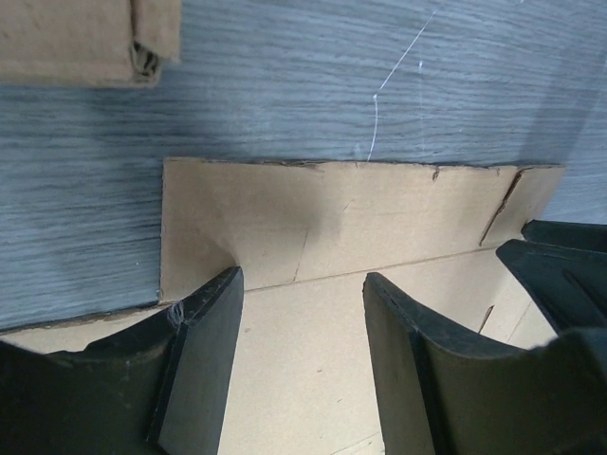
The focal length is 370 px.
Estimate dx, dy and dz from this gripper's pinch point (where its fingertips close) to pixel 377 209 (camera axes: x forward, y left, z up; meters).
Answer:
(0.026, -0.037, 0.026)

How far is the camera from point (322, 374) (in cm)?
22.4

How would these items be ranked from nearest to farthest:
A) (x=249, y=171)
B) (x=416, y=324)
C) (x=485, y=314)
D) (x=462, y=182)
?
(x=416, y=324) → (x=249, y=171) → (x=462, y=182) → (x=485, y=314)

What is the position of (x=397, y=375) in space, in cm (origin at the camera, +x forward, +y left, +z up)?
(9.4, -2.4, -3.7)

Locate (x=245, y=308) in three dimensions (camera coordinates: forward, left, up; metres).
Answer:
(0.167, 0.026, -0.036)

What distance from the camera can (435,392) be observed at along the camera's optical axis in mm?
67

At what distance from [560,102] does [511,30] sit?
71 millimetres

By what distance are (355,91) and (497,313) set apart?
25.3cm

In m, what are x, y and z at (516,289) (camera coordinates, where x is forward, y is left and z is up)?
(0.304, -0.175, -0.050)

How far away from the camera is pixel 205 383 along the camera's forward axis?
9.7cm

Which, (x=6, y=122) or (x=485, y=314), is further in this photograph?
(x=485, y=314)

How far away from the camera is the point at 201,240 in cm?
13.8

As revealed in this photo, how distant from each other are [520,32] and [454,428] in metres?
0.174

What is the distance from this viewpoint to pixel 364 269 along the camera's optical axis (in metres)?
0.194

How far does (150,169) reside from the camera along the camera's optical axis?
0.383ft

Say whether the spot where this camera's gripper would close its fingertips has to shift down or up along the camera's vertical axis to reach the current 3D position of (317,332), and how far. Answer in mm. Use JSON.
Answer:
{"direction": "down", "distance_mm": 39}

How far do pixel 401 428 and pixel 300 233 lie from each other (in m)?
0.088

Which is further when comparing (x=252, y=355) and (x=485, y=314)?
(x=485, y=314)

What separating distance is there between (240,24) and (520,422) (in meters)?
0.115

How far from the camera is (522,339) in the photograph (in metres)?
0.370

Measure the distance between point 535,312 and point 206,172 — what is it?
1.170 ft

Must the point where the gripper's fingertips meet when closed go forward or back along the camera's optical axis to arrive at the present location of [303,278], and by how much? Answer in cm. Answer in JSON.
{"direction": "forward", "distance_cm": 2.5}

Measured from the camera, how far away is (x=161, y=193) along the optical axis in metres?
0.122

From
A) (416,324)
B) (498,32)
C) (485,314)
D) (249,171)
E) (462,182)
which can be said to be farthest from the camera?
(485,314)

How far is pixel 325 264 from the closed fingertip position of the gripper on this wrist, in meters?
0.030

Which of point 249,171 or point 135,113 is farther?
point 249,171

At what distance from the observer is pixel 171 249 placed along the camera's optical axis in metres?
0.134
